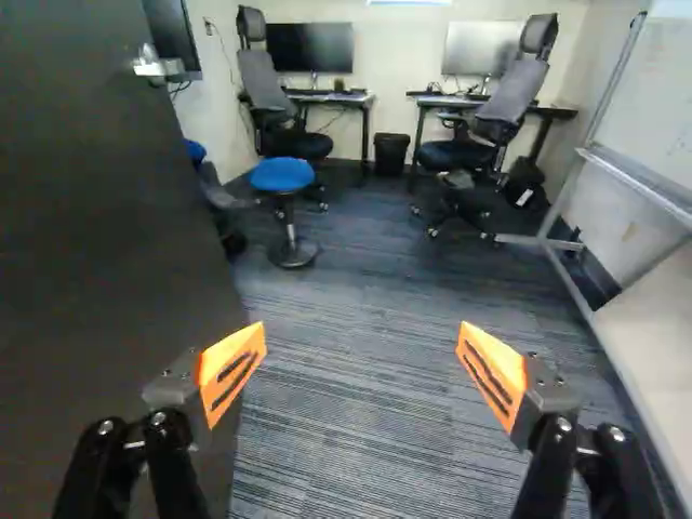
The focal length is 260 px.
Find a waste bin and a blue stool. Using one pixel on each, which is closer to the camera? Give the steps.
Waste bin: pixel (390, 145), depth ~ 260.4 cm
Blue stool: pixel (279, 177), depth ~ 125.5 cm
Comparison: 125.5 < 260.4
Answer: blue stool
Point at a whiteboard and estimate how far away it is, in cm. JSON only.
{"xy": [644, 127], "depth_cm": 98.0}
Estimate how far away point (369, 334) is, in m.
1.204
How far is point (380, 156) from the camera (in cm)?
269.8
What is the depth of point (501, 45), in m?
2.035
